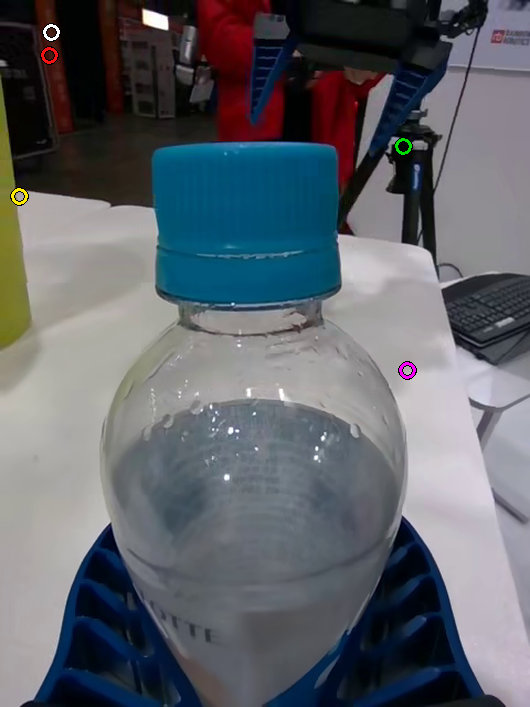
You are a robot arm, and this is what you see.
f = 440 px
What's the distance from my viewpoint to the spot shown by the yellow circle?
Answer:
Roughly 0.85 meters.
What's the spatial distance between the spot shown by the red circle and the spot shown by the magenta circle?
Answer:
Roughly 5.06 meters.
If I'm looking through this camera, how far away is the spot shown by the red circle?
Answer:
Roughly 4.02 meters.
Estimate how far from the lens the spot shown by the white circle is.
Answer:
Roughly 3.95 meters.
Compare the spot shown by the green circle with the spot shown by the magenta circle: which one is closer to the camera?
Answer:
The spot shown by the magenta circle.
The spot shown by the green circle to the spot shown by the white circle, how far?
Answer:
Roughly 4.43 meters.
